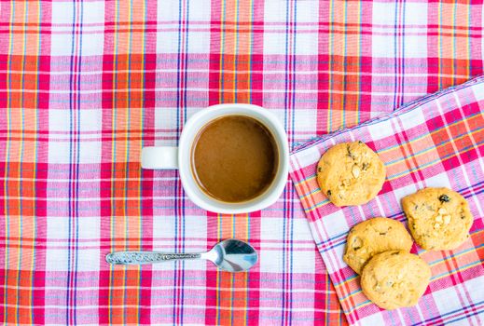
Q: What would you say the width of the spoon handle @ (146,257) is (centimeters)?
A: 0.9 cm
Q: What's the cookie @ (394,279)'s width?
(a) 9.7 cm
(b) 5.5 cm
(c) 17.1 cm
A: b
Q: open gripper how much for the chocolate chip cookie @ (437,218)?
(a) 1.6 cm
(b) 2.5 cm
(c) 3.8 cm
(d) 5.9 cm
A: d
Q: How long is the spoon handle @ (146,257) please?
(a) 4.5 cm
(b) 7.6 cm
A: b
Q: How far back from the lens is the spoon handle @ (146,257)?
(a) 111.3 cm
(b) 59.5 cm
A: b
